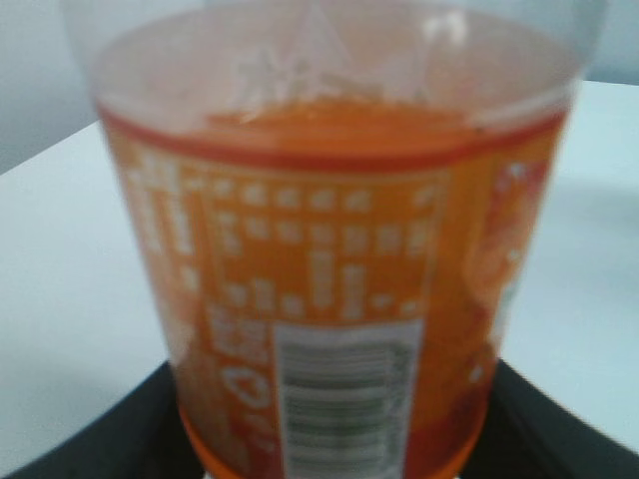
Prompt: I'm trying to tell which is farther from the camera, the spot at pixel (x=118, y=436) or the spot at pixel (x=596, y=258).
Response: The spot at pixel (x=596, y=258).

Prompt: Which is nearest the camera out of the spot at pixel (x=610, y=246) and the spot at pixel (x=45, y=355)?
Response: The spot at pixel (x=45, y=355).

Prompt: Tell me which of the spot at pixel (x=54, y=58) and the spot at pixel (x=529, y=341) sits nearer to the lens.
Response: The spot at pixel (x=529, y=341).

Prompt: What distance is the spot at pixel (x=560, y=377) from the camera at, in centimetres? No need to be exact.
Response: Approx. 22 centimeters.

